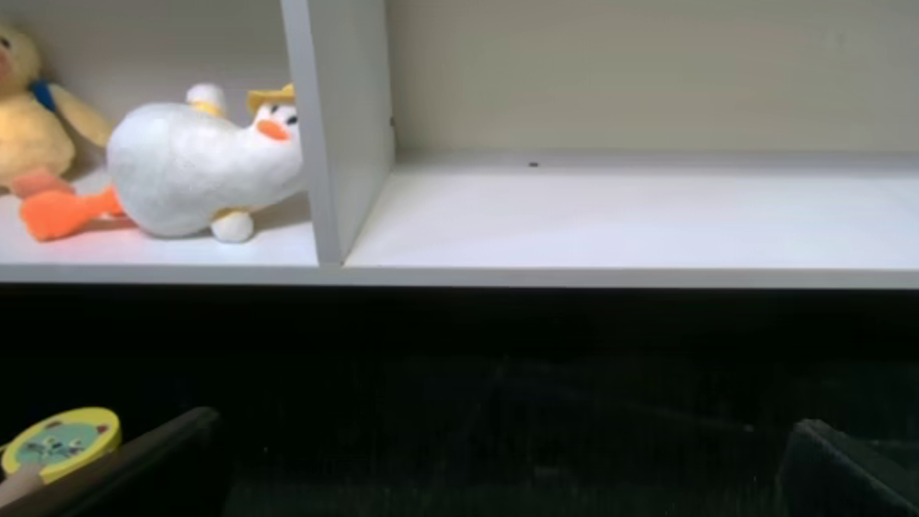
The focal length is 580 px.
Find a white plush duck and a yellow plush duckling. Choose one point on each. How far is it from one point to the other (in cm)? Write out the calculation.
White plush duck: at (210, 171), depth ≈ 32.5 cm
Yellow plush duckling: at (4, 105), depth ≈ 37.4 cm
Difference across the image ≈ 16.6 cm
Depth difference = 37.4 − 32.5 = 4.9 cm
Total distance = √(difference across the image² + depth difference²) = √(16.6² + 4.9²) = 17.3 cm
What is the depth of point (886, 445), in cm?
31.4
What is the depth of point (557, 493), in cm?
29.1
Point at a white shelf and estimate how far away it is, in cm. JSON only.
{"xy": [705, 214], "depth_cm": 38.3}
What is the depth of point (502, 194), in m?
0.405
